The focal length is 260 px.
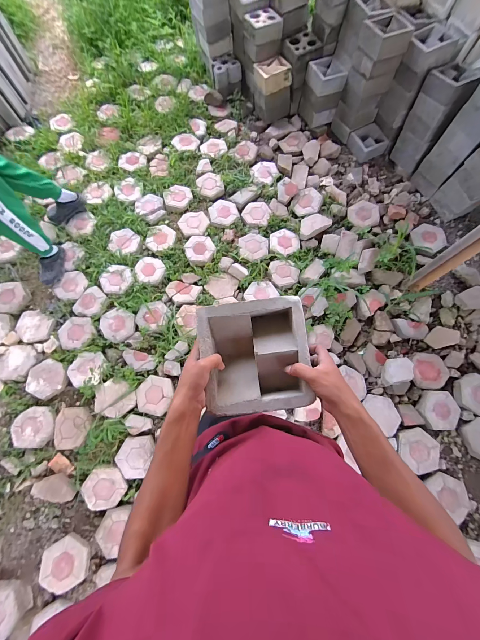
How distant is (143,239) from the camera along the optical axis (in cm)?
175.2

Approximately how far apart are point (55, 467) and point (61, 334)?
71.0cm

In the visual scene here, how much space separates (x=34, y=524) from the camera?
4.177 feet

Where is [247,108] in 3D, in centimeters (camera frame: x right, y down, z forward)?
(6.0, -170.3, 208.8)

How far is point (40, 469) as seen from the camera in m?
1.31

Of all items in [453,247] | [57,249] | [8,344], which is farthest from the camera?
[57,249]

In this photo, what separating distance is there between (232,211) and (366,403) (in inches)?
58.35

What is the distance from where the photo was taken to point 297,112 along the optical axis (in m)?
1.98

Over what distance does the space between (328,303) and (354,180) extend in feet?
3.35

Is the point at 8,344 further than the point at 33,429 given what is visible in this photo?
Yes

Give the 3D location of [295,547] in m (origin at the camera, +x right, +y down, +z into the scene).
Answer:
(0.040, 0.168, 0.190)

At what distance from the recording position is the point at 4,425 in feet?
4.42

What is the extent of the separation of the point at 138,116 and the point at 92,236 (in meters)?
1.09

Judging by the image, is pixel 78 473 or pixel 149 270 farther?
pixel 149 270

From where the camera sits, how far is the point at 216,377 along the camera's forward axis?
0.49 m

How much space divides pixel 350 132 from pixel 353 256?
99.5 cm

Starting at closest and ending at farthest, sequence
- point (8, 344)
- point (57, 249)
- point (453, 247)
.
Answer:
point (453, 247) → point (8, 344) → point (57, 249)

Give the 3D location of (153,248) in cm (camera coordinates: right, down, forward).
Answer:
(-57.8, -47.4, 172.4)

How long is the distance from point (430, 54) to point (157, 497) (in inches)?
90.73

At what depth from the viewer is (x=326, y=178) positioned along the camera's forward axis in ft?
6.07

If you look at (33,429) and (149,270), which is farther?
(149,270)

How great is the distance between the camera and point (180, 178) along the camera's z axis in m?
1.92

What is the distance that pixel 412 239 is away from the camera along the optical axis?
5.478ft
